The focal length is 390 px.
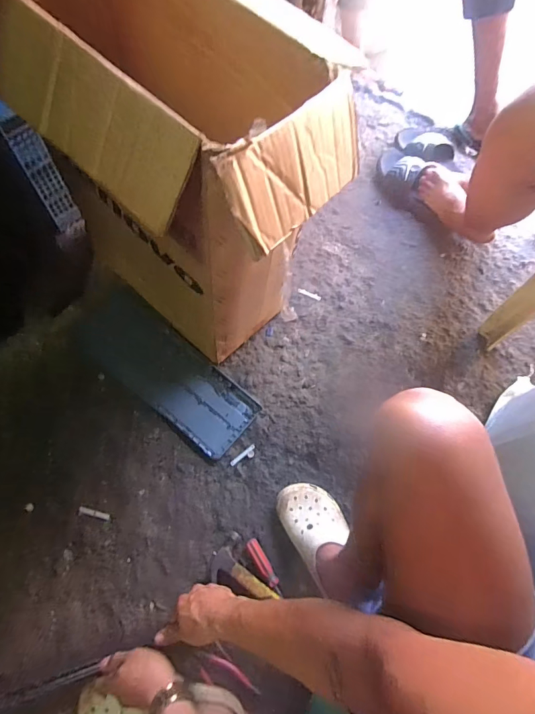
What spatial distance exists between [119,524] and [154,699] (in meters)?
0.322

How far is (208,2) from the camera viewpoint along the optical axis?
1.613ft

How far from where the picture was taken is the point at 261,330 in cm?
93.0

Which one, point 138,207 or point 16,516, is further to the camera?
point 16,516

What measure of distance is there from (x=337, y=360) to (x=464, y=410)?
1.808 feet

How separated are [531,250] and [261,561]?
102.0 centimetres

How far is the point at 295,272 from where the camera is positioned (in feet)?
3.256

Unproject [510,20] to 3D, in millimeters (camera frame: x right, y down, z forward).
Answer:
(568, -788, 924)

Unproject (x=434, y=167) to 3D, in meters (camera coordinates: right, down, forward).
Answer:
(0.450, -0.508, 1.062)

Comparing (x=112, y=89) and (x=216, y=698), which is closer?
(x=112, y=89)

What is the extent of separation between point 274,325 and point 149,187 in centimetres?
54.7

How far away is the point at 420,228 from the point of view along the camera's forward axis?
1064 millimetres

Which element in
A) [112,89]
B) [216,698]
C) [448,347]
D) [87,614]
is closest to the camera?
[112,89]

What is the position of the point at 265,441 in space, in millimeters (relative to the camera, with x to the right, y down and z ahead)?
(-5, 177, 828)

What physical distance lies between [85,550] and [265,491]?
0.344 meters

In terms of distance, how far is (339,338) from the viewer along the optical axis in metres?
0.940

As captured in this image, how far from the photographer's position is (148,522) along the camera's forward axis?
74.7 cm

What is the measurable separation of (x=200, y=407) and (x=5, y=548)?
0.423 metres

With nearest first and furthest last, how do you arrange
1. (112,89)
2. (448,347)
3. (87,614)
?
(112,89), (87,614), (448,347)

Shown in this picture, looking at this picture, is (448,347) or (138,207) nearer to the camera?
(138,207)

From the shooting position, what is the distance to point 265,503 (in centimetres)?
77.9

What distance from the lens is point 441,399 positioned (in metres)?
0.380

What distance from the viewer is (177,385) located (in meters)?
0.847
